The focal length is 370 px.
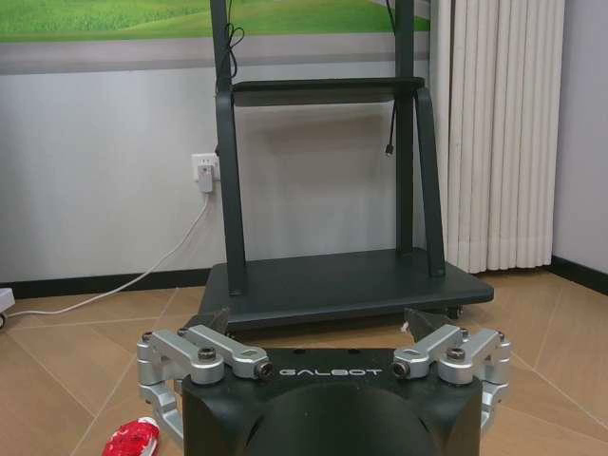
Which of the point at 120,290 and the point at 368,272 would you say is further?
the point at 120,290

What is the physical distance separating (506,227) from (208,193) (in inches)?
36.61

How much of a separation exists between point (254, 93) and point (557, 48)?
866mm

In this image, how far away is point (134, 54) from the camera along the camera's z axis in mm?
1073

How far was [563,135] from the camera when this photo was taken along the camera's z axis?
1107 mm

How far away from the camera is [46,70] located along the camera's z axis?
3.468ft

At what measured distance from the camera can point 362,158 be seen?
3.945ft

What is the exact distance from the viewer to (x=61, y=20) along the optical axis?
3.399 feet

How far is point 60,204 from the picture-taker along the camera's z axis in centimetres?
113.8

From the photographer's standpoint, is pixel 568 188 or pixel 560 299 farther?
pixel 568 188

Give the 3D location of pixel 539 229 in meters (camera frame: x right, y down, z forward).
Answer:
(0.741, -0.010, 1.153)

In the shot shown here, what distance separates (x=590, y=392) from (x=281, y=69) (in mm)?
1069

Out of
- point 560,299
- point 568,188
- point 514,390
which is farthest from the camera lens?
point 568,188

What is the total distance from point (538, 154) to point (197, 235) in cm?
106.9

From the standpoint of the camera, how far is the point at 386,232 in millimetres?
1260

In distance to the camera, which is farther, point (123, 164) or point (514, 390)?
point (123, 164)

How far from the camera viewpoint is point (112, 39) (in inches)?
41.68

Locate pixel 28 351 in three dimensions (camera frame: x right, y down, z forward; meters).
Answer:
(-0.637, 0.279, 0.867)

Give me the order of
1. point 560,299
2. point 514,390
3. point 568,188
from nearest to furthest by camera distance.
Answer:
point 514,390 < point 560,299 < point 568,188

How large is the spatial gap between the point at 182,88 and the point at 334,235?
25.74 inches

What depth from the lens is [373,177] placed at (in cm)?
121.9

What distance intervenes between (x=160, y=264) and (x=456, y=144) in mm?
987

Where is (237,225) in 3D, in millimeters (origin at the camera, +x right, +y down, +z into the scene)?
(-152, -17, 897)
